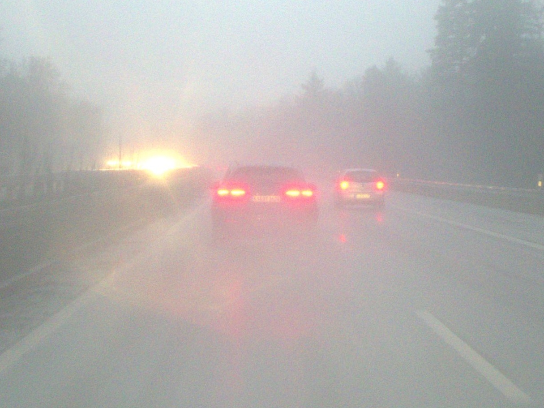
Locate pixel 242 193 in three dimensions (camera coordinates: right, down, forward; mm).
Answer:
(-479, -178, 25324)

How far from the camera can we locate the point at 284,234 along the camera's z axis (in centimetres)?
2523

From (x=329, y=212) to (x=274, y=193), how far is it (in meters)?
0.97

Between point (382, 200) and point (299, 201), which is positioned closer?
point (299, 201)

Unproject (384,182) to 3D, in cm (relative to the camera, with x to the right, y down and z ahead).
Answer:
(384, -75, 5220)

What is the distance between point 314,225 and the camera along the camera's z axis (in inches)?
995

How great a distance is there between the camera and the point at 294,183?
25370mm

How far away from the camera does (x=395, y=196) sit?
52.2m

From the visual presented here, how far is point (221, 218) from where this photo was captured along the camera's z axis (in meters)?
25.0

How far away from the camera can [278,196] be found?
25312mm

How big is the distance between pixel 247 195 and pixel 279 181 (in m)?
0.59

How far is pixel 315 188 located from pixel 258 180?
94cm

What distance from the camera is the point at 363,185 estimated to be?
52.2 meters

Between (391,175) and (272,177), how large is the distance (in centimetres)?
2707

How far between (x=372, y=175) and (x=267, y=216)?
89.0 ft

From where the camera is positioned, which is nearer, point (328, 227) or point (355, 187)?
point (328, 227)

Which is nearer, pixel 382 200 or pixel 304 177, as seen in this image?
pixel 304 177

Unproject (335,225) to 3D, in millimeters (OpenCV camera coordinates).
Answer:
(1059, 348, 25543)

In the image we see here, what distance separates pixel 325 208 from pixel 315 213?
7.5 inches

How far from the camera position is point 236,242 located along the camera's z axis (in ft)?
82.7

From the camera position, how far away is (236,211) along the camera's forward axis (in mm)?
25259
